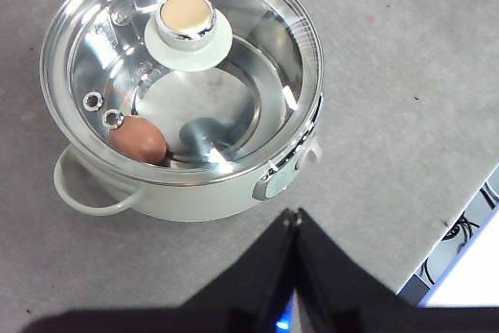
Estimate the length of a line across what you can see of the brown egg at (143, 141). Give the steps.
Real span ≈ 5.1 cm
Edges: (119, 128), (167, 154)
Span in pixels = √((167 − 119)² + (154 − 128)²) = 55 px
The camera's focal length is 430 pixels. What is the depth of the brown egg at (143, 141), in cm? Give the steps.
Distance = focal length × real span / span in pixels = 430 × 5.1 / 55 = 39.9 cm
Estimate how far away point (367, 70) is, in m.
0.57
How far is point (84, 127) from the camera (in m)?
0.35
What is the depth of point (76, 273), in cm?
42.7
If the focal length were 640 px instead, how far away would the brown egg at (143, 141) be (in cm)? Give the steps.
Distance = focal length × real span / span in pixels = 640 × 5.1 / 55 = 59.3 cm
